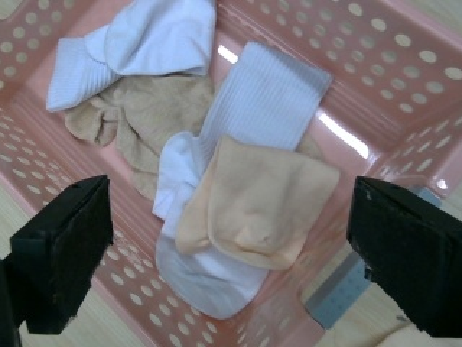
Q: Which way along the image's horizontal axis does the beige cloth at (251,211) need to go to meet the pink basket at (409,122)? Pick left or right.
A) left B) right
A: B)
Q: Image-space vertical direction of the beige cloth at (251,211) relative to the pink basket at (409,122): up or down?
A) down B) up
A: A)
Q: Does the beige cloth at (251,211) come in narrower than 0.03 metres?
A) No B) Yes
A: A)
